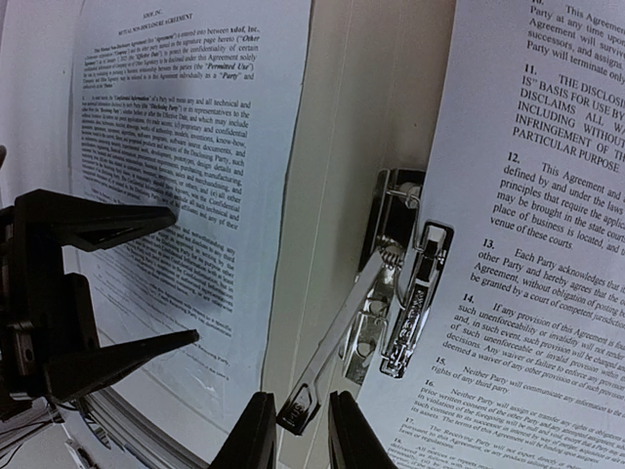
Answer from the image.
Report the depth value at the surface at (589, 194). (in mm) 85 mm
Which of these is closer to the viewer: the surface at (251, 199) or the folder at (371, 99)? The folder at (371, 99)
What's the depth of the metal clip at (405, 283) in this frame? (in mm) 124 mm
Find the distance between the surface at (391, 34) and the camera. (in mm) 105 mm
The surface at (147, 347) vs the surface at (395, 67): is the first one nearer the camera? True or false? False
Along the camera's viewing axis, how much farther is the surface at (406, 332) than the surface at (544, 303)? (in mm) 28 mm
